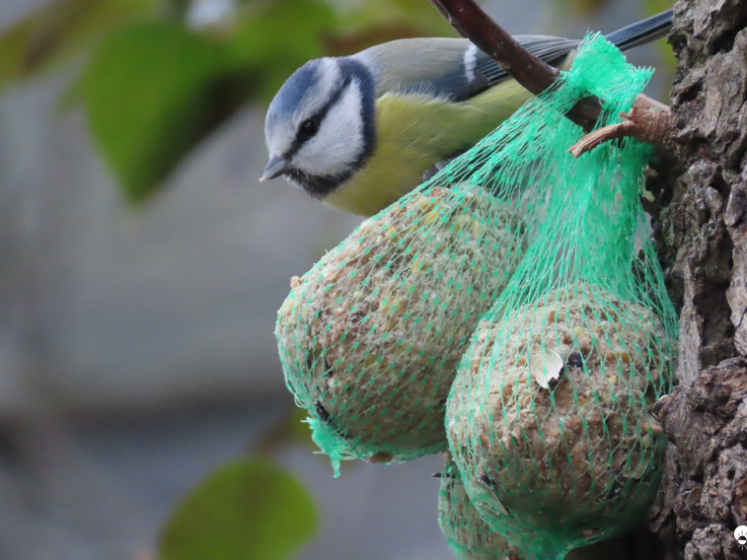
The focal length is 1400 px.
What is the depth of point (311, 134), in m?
0.409
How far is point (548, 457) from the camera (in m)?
0.283
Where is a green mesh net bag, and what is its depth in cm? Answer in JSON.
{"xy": [396, 319], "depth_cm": 30.8}
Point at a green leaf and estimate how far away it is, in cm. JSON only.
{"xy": [21, 32], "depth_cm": 43.1}
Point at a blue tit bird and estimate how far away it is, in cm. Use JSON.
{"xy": [401, 113], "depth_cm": 40.2}
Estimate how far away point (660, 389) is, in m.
0.296
